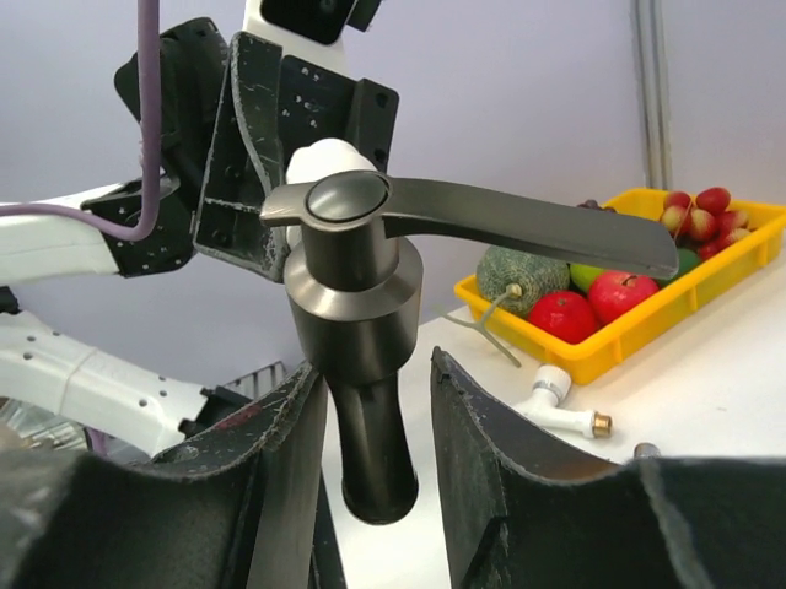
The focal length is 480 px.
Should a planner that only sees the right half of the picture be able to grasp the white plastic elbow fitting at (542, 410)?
yes
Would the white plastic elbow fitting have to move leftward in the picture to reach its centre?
yes
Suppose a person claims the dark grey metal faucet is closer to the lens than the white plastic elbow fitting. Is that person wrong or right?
right
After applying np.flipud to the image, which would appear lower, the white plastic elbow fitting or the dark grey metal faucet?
the dark grey metal faucet
